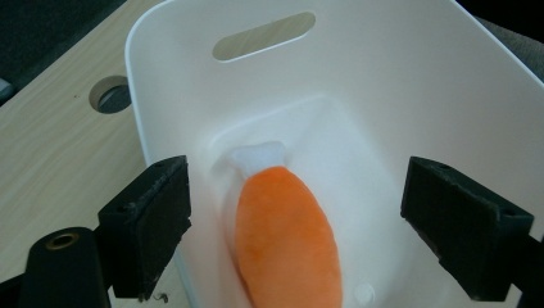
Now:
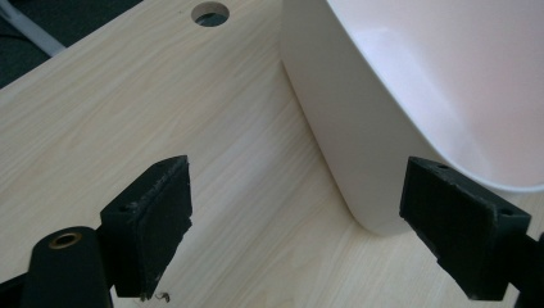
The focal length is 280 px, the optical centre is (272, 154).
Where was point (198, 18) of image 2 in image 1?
[101, 96]
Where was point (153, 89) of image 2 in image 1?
[41, 215]
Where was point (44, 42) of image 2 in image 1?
out of view
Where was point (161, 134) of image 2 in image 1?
hidden
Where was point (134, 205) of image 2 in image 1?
on the gripper
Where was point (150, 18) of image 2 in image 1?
[37, 110]
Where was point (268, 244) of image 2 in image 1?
out of view
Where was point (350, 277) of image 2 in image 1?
out of view
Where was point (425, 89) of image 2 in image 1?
[372, 169]
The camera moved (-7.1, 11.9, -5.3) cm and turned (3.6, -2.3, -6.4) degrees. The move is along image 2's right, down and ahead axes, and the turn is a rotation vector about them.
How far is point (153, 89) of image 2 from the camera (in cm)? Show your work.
Match in image 1: (41, 215)
Lens distortion: small
With the camera's turn undone = (41, 215) rotated by (-3.6, 2.3, 6.4) degrees = (50, 206)
Shift in y = 206 - 89 = 117 px
Pixels from centre = 206 - 154 = 52 px
Depth = (focal length * move down - pixels from centre * move ahead) / shift = (280 * 11.9 - 52 * (-5.3)) / 117 = (3332 - (-275.6)) / 117 = 3607.6 / 117 = 30.8 cm
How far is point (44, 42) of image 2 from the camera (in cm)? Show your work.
Match in image 1: out of view, so can't triangulate
Depth by eye: about 113.5 cm
